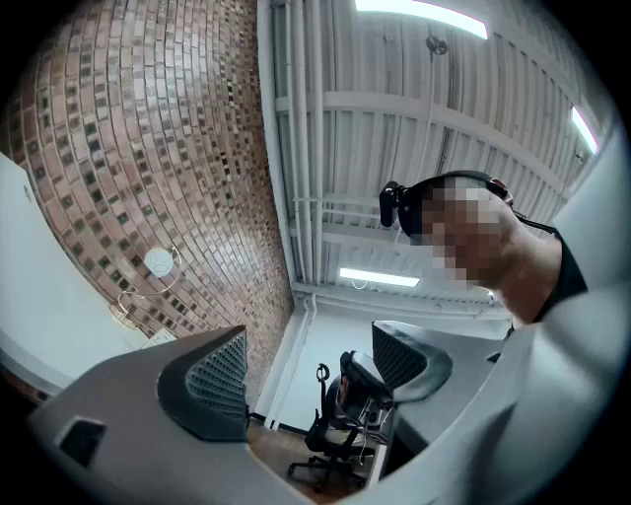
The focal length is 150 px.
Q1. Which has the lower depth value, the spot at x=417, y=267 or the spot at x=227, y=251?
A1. The spot at x=227, y=251

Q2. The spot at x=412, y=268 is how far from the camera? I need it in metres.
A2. 2.44 m

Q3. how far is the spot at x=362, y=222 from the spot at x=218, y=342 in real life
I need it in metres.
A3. 2.32 m

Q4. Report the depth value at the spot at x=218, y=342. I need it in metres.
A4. 0.06 m

